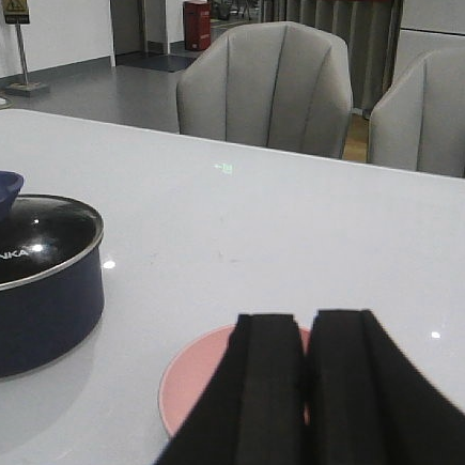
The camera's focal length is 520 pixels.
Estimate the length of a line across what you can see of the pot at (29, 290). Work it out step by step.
Actual size ≈ 15.4 cm
Edge pixels: (28, 195), (28, 369)
Size in the image = 369 - 195 = 174 px
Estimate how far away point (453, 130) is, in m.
1.332
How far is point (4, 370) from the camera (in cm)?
41.2
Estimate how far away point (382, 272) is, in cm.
61.0
